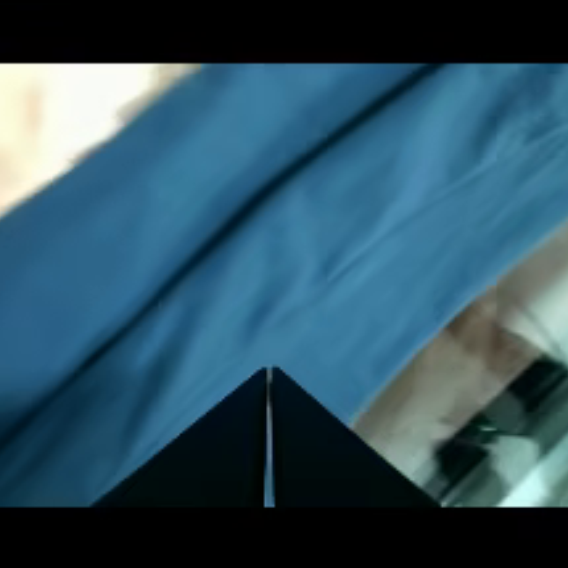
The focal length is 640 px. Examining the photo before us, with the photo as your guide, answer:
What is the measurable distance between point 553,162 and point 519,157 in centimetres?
3.3

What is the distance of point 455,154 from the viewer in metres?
0.305

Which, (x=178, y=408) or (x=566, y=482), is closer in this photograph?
(x=178, y=408)

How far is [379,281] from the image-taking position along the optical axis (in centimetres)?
30.3

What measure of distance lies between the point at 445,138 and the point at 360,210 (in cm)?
5.7

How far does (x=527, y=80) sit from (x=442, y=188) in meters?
0.073

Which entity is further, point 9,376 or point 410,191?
point 410,191

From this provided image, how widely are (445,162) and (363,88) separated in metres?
0.066

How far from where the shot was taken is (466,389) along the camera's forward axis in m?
0.387

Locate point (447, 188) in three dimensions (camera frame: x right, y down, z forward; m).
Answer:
(0.079, -0.046, 0.310)

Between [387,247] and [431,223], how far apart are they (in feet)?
0.100

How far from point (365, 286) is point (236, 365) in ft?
0.245

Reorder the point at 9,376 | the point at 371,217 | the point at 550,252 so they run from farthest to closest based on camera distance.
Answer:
the point at 550,252 → the point at 371,217 → the point at 9,376

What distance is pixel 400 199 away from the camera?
292 mm

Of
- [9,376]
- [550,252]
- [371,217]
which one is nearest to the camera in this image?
[9,376]

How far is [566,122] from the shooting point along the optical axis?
35.3 cm

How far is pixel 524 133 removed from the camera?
333 millimetres

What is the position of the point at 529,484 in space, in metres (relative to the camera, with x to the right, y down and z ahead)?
(0.183, 0.150, 0.475)

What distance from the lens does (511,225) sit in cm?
35.4

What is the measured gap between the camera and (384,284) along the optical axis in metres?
0.305

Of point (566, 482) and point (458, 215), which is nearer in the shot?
point (458, 215)

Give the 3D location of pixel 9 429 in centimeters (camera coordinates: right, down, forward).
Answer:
(-9.3, 4.9, 21.2)

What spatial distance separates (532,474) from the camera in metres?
0.472
